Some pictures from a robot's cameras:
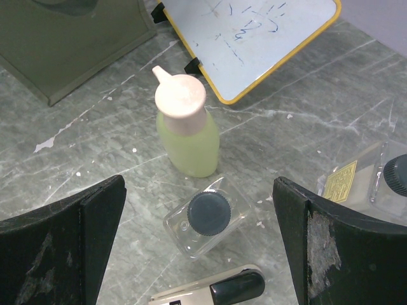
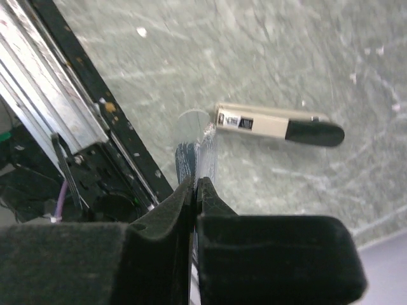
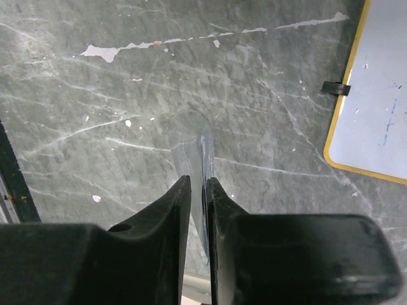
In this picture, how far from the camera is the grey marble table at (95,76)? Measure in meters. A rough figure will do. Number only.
0.28

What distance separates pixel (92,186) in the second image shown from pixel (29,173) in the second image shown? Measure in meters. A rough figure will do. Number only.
0.54

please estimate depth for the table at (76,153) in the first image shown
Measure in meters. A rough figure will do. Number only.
0.41

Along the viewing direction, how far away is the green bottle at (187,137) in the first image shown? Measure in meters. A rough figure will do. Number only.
0.27

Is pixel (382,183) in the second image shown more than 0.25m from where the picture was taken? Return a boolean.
true

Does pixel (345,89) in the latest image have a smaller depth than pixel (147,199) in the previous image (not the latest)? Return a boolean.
true

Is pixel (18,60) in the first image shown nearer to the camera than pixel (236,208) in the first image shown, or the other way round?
pixel (236,208) in the first image shown

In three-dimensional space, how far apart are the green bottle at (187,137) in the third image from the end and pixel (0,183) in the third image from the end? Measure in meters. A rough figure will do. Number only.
0.34

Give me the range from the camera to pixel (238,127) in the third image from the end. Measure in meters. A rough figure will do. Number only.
0.42

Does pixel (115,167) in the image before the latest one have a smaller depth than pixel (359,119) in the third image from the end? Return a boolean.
true

